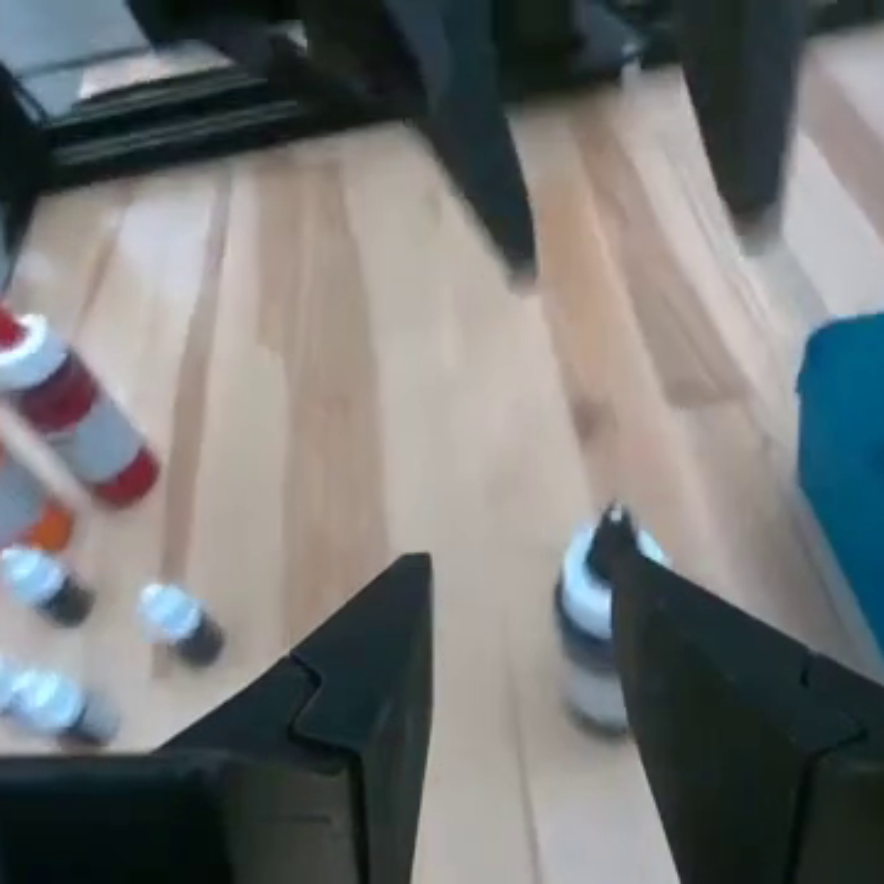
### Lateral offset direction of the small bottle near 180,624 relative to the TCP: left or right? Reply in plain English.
Compared with the jaws, the small bottle near 180,624 is off to the left.

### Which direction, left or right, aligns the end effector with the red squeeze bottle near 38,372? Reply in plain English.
For alignment with the red squeeze bottle near 38,372, the direction of travel is left.

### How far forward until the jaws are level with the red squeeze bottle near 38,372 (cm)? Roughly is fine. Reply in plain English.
The along-axis distance from the fingertips to the red squeeze bottle near 38,372 works out to 21 cm.

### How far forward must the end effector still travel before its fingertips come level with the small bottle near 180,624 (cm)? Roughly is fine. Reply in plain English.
Counting only the direction the gripper points, the small bottle near 180,624 is ahead of the jaw tips by 16 cm.

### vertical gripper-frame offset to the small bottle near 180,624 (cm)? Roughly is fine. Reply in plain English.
Seen from the wrist camera, the small bottle near 180,624 sits off the gripper axis vertically, at 11 cm down.

